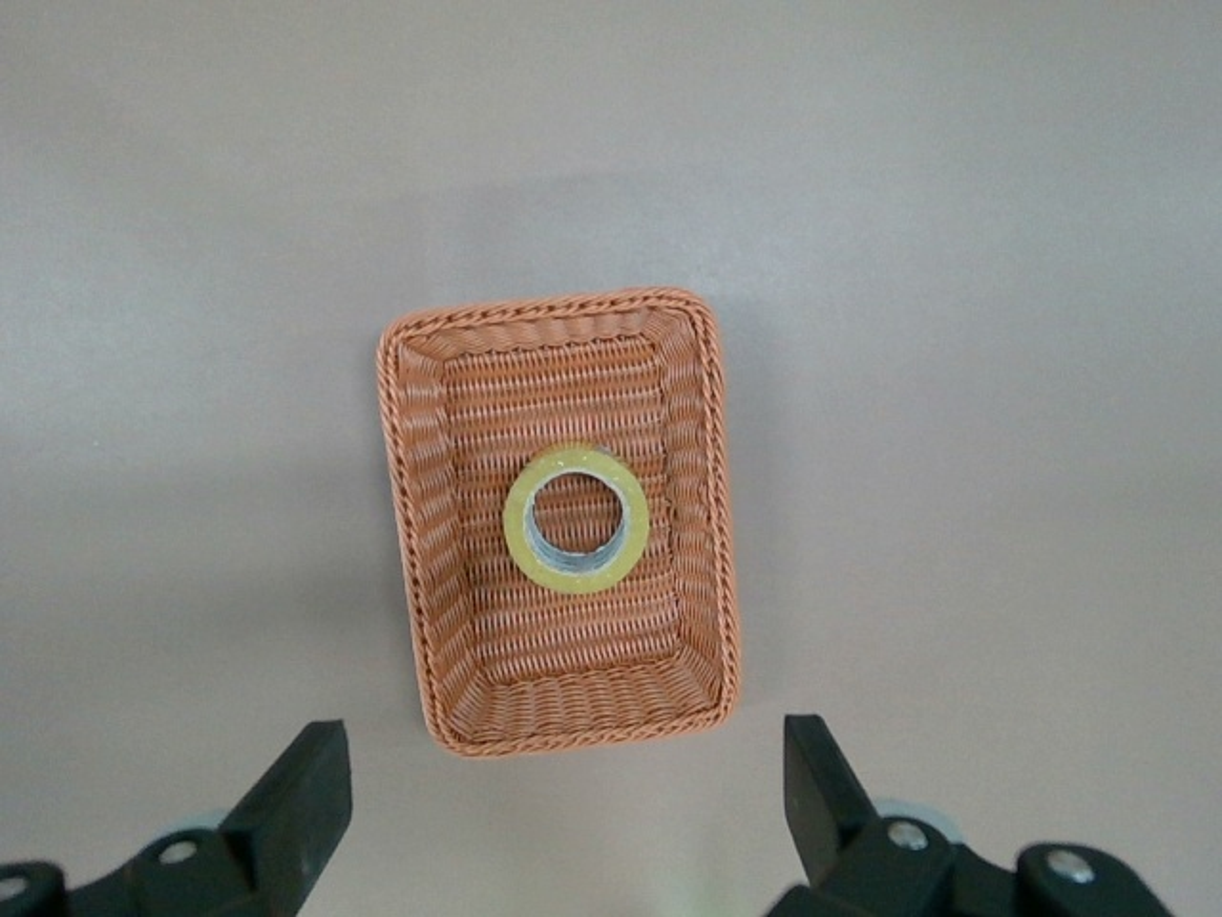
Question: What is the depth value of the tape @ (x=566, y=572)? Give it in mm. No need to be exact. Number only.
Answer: 569

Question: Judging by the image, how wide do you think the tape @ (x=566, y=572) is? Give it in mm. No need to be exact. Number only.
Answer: 109

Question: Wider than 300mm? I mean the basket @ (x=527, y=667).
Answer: No

